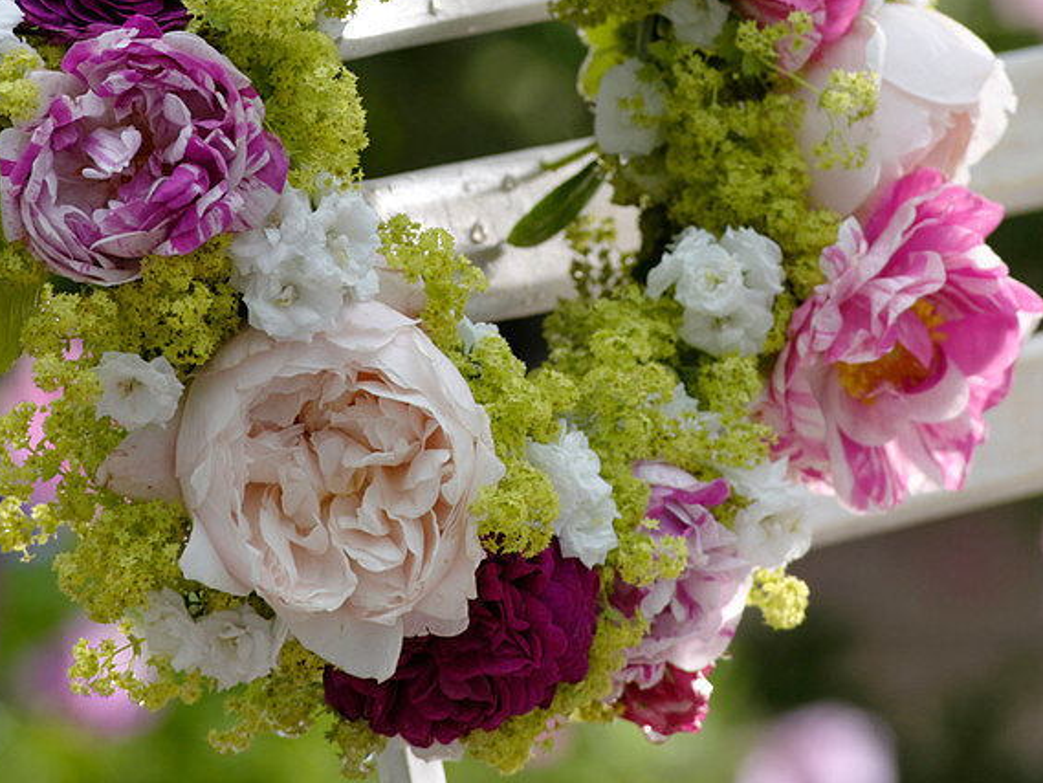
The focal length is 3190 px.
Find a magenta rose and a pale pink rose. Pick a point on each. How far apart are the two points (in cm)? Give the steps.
Magenta rose: pixel (899, 347), depth ≈ 85.3 cm
Pale pink rose: pixel (338, 485), depth ≈ 76.4 cm
Difference across the image ≈ 14.5 cm
Depth difference = 85.3 - 76.4 = 8.9 cm
Distance = sqrt(difference across the image^2 + depth difference^2) = sqrt(14.5^2 + 8.9^2) = 17.0 cm
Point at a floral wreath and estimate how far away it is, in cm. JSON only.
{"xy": [235, 134], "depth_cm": 75.2}
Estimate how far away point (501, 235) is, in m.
0.969
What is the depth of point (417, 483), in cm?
76.4
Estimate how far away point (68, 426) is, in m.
0.776
